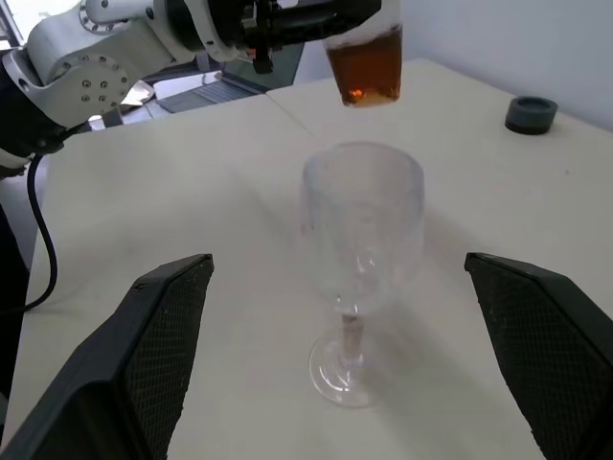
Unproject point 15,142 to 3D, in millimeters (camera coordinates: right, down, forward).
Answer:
(-211, -65, 278)

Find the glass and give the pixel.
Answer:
(363, 225)

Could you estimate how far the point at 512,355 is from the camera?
0.082 metres

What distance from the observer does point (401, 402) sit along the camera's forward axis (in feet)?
0.906

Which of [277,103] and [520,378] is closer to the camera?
[520,378]

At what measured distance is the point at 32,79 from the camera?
10.20 inches

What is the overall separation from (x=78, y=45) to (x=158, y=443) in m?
0.270

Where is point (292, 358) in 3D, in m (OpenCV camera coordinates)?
(-0.007, 0.104, 0.306)

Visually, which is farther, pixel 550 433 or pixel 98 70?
pixel 98 70

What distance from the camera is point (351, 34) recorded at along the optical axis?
243 millimetres

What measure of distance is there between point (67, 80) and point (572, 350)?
308 millimetres

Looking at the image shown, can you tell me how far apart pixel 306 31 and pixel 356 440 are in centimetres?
27.2

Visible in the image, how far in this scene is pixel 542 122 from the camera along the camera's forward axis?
558mm

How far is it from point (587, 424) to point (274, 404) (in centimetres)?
24.6

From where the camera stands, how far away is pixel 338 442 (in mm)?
256

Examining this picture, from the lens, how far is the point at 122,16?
246 mm

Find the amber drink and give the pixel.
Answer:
(364,65)

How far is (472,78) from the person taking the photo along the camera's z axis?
0.767 m

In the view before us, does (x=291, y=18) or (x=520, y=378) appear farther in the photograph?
(x=291, y=18)
